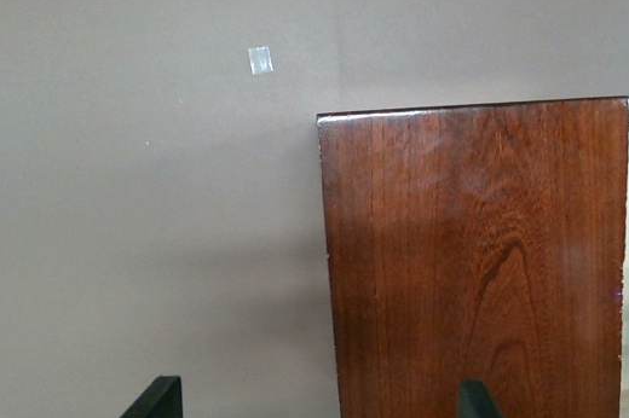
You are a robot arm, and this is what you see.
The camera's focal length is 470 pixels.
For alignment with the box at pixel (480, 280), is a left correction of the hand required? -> No
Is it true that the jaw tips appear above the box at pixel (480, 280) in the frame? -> No
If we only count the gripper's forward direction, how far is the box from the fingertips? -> 23 centimeters
